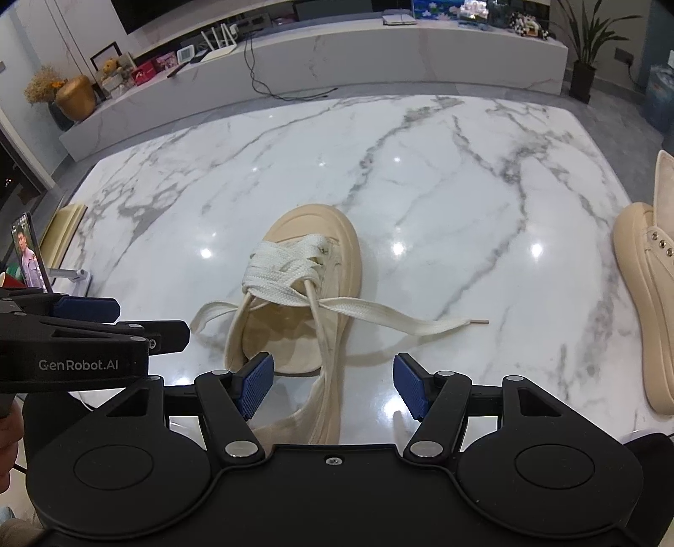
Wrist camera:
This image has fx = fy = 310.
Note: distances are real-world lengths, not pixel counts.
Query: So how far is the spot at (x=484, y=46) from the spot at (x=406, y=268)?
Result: I'd say 1.452m.
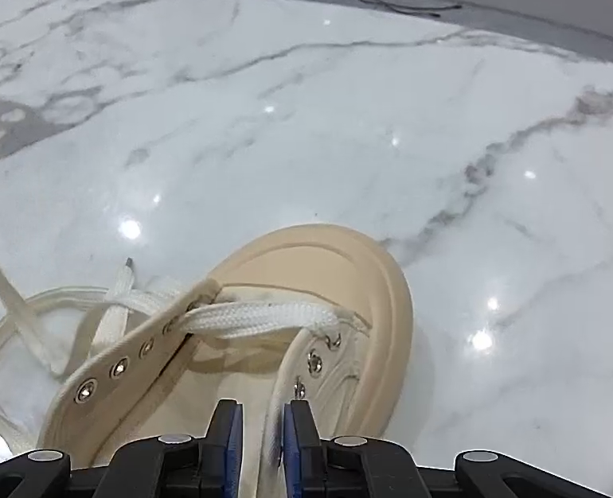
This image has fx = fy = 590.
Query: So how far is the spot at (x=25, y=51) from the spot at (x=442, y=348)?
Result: I'd say 0.521m.
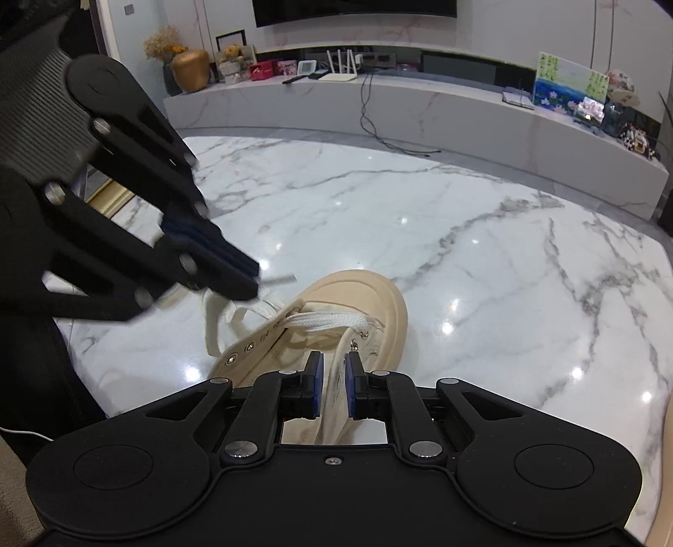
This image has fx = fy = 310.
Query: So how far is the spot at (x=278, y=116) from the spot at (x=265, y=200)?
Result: I'd say 1.551m.
